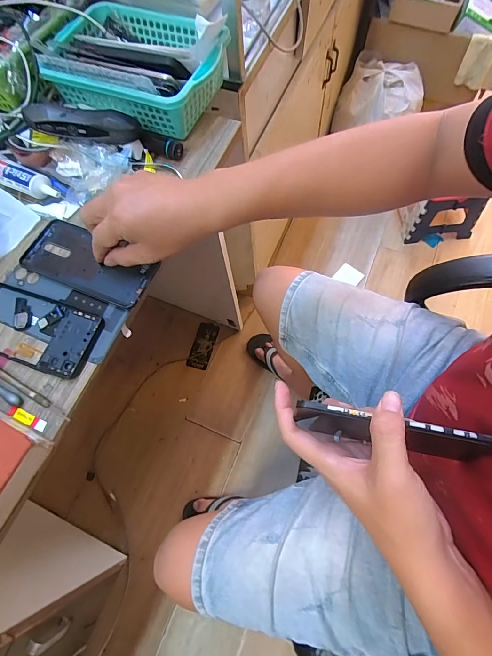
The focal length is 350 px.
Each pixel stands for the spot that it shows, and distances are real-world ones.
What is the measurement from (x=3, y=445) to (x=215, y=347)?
0.855 meters

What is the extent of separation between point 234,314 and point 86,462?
62.2 cm

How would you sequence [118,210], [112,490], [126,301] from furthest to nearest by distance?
[112,490] → [126,301] → [118,210]

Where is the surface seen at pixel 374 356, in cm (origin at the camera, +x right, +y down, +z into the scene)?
(19.1, 4.2, 52.2)

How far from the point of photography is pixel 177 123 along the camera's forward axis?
0.458 meters

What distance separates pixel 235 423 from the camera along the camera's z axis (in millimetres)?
1069

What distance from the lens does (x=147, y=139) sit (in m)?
0.458

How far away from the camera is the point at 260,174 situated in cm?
34.5

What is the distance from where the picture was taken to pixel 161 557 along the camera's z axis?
0.498 metres

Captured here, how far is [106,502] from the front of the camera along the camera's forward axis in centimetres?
101.1

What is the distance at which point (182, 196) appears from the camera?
33.8 cm

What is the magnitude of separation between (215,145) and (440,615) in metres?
0.537

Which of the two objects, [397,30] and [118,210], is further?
[397,30]

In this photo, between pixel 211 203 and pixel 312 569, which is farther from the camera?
pixel 312 569

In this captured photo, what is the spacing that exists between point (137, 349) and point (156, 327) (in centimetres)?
9.5

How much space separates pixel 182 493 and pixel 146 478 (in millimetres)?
127

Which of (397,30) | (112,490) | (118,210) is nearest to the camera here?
(118,210)

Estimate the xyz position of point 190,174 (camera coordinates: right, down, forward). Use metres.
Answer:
(-0.073, -0.202, 0.462)

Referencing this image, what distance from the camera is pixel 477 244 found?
1218 mm

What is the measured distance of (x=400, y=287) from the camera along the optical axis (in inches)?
50.11

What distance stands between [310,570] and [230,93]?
2.226 ft

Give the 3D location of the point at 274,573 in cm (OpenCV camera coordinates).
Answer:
(3.6, 30.5, 43.5)

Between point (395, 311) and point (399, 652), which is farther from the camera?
point (395, 311)
